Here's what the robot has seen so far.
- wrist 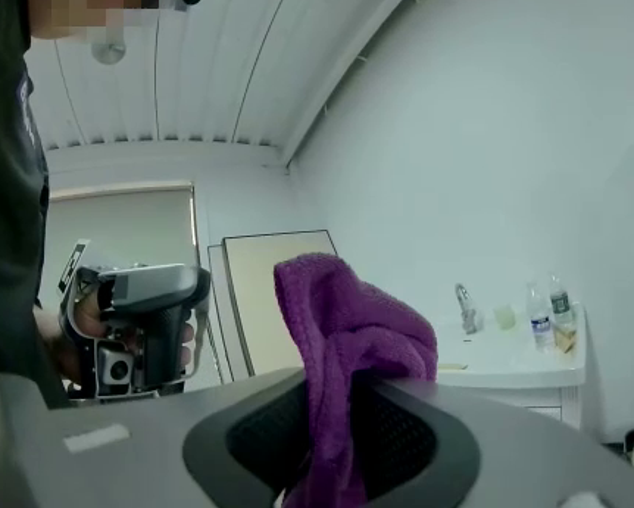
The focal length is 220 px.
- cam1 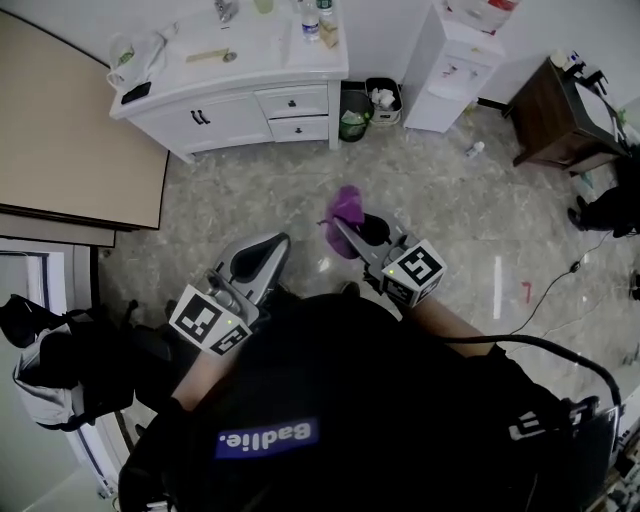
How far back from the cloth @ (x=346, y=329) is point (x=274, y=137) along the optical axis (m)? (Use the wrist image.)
2.17
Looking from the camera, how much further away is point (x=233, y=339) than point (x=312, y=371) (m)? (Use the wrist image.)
1.48
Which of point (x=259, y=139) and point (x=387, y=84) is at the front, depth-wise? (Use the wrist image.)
point (x=387, y=84)
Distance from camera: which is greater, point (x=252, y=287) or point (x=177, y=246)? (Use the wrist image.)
point (x=177, y=246)
